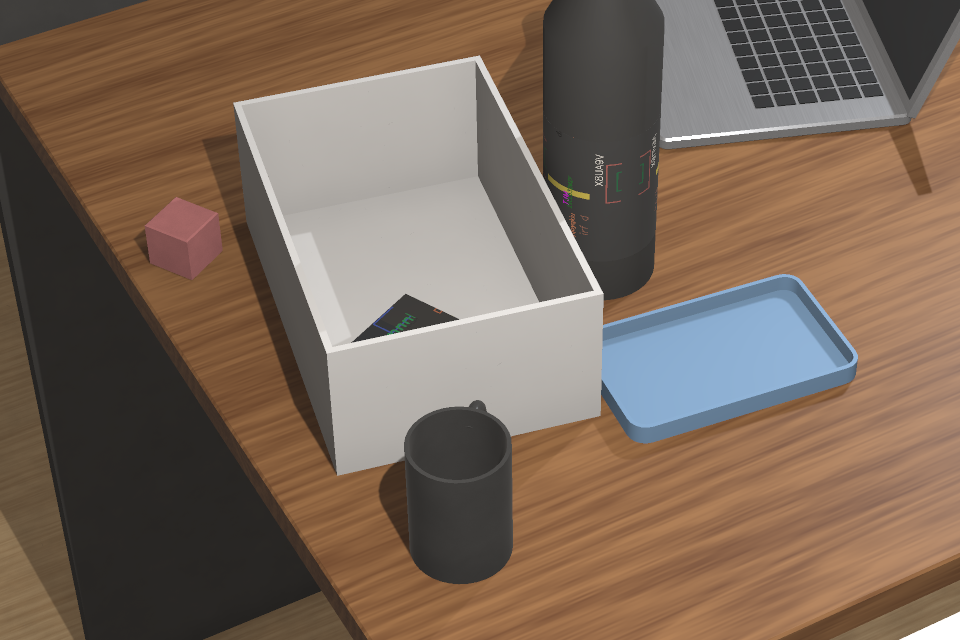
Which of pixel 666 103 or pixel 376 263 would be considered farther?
pixel 666 103

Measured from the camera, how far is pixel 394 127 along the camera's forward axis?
184.7 cm

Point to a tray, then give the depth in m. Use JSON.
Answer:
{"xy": [721, 358], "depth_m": 1.738}

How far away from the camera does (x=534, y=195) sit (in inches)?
68.17

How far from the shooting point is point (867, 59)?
2.002 meters

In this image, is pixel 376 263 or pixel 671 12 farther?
pixel 671 12

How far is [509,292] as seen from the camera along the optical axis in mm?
1798

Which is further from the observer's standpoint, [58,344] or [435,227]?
[58,344]

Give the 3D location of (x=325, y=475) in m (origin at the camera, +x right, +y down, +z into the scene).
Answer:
(-0.111, 0.112, 1.659)

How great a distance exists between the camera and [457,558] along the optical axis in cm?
156.2

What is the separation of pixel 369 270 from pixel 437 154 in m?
0.124

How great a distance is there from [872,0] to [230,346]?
0.673 m

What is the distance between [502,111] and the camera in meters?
1.777

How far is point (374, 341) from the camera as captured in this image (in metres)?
1.586

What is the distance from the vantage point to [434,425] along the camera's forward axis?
1.568m

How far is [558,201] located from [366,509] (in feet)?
0.940

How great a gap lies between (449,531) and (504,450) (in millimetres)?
67

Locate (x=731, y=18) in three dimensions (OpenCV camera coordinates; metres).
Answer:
(0.223, -0.268, 2.051)
